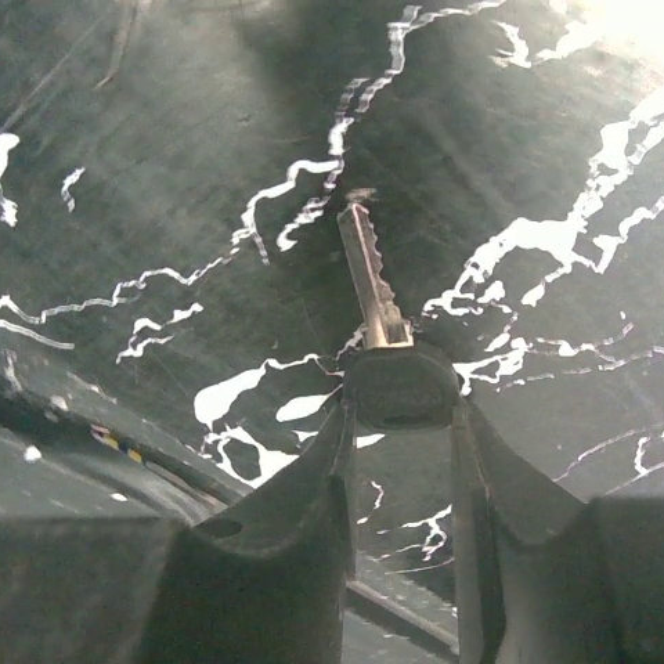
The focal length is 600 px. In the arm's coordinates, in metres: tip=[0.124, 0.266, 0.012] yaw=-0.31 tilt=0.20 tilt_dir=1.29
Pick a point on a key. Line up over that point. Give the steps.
Key: at (382, 327)
Going straight down, the gripper lands at: (387, 409)
Gap right in the picture ≈ 0.000 m
Gap up in the picture ≈ 0.028 m
Picture right, in the arm's axes = (cos(yaw), sin(yaw)) = (cos(-0.31), sin(-0.31)) = (0.952, -0.305)
Picture up, in the arm's axes = (-sin(yaw), cos(yaw)) = (0.305, 0.952)
Move = gap right × picture right + gap up × picture up = 0.000 × (0.952, -0.305) + 0.028 × (0.305, 0.952) = (0.009, 0.027) m
Goal = tip + move = (0.124, 0.266) + (0.009, 0.027) = (0.133, 0.293) m
Distance to move = √(0.009² + 0.027²) = 0.028 m
Lined up already (within 0.02 m)? 0.028 ≥ 0.02, so no
